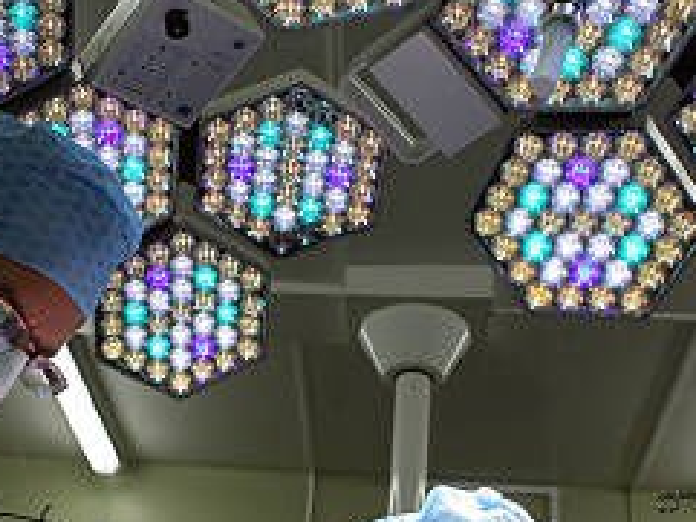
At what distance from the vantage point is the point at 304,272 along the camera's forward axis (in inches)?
129

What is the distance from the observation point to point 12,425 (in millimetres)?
4068

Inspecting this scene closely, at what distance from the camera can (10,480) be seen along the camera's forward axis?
4.20 meters

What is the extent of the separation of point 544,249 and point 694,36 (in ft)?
1.58

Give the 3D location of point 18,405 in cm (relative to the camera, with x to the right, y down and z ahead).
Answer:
(-109, 48, 391)

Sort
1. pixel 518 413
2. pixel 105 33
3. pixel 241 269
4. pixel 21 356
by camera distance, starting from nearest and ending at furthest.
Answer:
pixel 21 356 → pixel 105 33 → pixel 241 269 → pixel 518 413

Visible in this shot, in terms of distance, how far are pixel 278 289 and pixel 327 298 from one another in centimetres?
13

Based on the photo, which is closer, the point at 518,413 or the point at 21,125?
the point at 21,125

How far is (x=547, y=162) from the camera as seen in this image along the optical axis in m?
2.15

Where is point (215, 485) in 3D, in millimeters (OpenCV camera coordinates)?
(-469, 793, 4205)

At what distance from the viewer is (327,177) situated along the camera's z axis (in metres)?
2.19

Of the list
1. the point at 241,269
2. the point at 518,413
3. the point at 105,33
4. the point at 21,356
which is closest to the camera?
the point at 21,356

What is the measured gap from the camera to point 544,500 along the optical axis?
4.15 metres

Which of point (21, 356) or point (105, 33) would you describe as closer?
point (21, 356)

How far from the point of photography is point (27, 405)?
3.91 meters

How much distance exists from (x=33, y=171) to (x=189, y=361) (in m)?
1.16

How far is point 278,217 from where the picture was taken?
7.30 feet

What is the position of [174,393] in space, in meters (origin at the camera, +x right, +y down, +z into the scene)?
(-0.36, 0.28, 2.51)

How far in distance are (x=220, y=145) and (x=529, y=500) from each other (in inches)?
94.1

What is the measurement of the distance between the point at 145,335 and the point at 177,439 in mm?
1705

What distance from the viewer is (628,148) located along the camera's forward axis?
2108 millimetres

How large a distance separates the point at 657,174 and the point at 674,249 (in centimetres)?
16

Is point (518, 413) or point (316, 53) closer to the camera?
point (316, 53)
